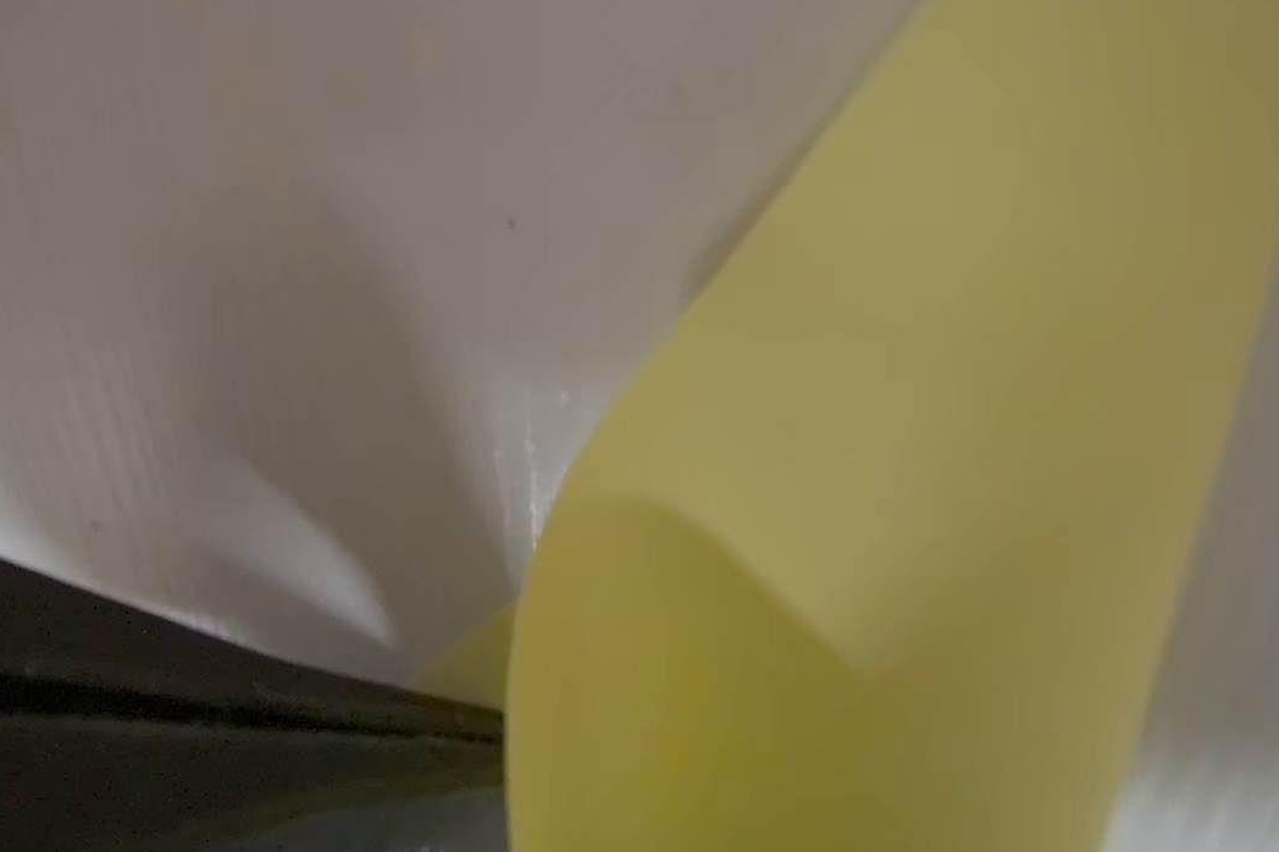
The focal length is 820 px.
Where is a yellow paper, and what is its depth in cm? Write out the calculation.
Position in the image: (858, 570)
Opposite edges: (613, 412), (1181, 581)
Size in the image = √((1181 − 613)² + (581 − 412)²) = 593 px
True size ≈ 5.7 cm
Distance = focal length × true size / size in the image = 820 × 5.7 / 593 = 7.9 cm
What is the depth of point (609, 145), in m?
0.078
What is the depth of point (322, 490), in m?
0.108
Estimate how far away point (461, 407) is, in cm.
9.6
